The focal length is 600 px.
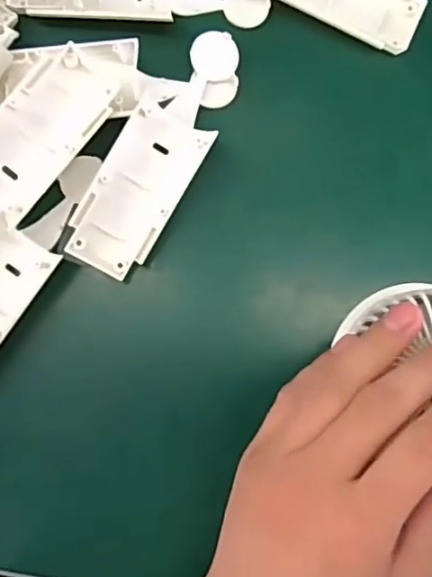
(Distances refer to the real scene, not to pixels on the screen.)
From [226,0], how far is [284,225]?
125mm

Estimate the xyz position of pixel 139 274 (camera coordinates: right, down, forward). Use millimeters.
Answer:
(-39, -7, 307)

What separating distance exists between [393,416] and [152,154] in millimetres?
169

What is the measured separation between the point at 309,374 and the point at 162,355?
0.09 metres

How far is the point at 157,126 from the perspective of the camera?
0.964ft

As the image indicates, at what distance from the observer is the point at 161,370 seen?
1.013 feet

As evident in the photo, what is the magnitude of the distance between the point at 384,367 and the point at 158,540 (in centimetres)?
13.8

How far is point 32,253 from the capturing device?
0.29 metres

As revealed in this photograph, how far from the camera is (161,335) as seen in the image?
310 mm

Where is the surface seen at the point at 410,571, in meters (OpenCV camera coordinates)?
(0.078, 0.112, 0.241)

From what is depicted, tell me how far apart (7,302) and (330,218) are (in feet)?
0.58

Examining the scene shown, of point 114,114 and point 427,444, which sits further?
point 114,114

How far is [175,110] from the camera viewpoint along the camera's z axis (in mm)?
299

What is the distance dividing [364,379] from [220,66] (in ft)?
0.57

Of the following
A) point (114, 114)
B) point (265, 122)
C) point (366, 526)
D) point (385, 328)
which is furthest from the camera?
point (265, 122)

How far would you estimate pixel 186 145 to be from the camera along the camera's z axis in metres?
0.30

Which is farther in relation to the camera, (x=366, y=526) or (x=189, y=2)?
(x=189, y=2)

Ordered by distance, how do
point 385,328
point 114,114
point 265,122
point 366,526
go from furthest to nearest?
point 265,122
point 114,114
point 385,328
point 366,526

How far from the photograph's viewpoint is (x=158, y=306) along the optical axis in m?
0.31

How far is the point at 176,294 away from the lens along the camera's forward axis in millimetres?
309

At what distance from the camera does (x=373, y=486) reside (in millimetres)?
214

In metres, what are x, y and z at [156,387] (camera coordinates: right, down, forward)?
(-0.030, 0.049, 0.307)
